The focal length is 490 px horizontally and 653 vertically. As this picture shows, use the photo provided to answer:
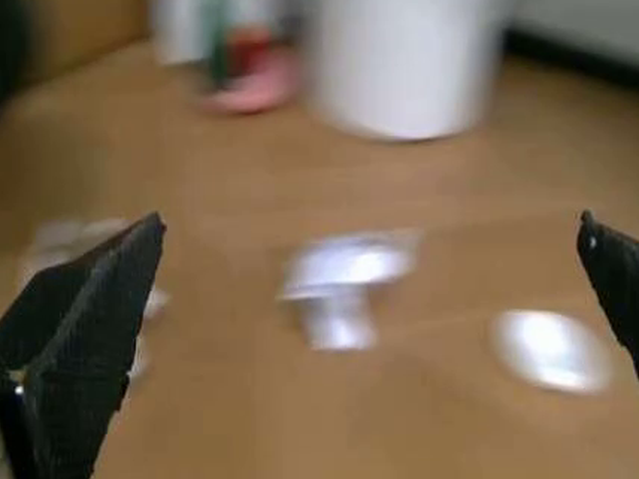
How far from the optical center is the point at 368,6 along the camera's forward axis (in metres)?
0.81

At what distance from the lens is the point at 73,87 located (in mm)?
959

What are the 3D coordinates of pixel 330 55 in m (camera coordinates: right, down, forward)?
(0.019, -0.260, 0.907)

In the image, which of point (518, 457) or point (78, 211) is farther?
point (78, 211)

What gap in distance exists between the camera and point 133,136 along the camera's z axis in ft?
2.81

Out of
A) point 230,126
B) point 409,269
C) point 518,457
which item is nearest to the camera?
point 518,457

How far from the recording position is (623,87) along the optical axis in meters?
1.08

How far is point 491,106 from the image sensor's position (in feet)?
3.26

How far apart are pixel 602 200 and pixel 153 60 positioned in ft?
2.96

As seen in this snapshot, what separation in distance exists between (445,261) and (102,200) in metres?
0.52

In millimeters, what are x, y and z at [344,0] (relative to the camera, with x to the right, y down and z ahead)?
(42, -315, 844)

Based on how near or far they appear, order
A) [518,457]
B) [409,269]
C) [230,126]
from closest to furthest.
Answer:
1. [518,457]
2. [409,269]
3. [230,126]

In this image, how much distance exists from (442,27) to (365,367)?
0.45 m

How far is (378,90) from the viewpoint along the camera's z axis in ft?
2.83

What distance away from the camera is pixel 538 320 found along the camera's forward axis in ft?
2.02

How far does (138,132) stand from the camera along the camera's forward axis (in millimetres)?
861

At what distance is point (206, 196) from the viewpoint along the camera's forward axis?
75.5 cm

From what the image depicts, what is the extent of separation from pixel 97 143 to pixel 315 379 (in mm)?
531

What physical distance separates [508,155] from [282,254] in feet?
1.49

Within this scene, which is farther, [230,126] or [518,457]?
[230,126]

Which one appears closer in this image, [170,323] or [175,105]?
[170,323]

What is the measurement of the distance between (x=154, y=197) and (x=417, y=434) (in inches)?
18.53

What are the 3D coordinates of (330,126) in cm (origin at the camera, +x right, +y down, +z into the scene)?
(1.9, -16.1, 90.9)
